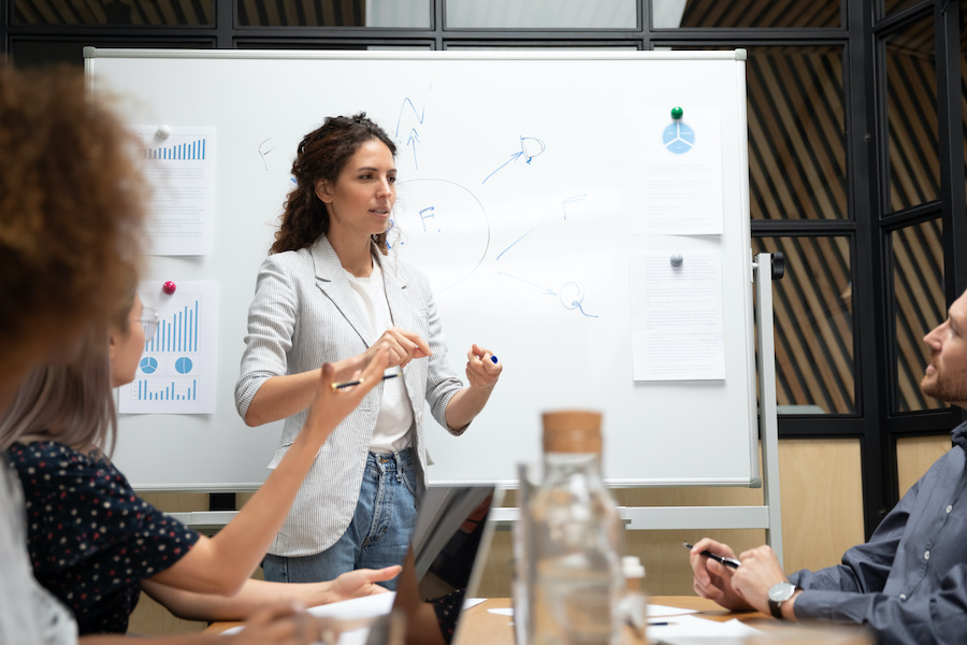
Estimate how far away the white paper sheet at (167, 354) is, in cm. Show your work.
Edges: (164, 282), (164, 413)
Real size ~ 38.7 cm
Size in the image = 413 - 282 = 131 px
Focal length ~ 840 px
Distance = focal length * real size / size in the image = 840 * 38.7 / 131 = 248.2 cm
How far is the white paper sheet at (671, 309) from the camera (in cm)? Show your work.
Edges: (677, 254), (677, 381)
Real size ~ 38.4 cm
Size in the image = 381 - 254 = 127 px
Distance = focal length * real size / size in the image = 840 * 38.4 / 127 = 254.0 cm
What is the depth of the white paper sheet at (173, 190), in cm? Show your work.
Edges: (175, 127), (175, 255)
Real size ~ 39.0 cm
Size in the image = 255 - 127 = 128 px
Distance = focal length * real size / size in the image = 840 * 39.0 / 128 = 255.9 cm
